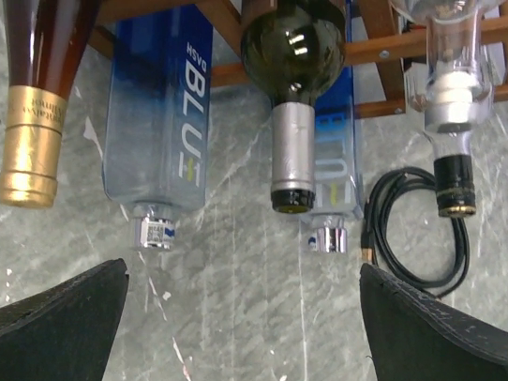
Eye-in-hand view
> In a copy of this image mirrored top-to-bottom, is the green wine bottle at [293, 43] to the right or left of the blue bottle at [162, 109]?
right
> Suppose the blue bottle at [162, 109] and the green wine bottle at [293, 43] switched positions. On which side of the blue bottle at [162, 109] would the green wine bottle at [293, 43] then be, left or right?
left
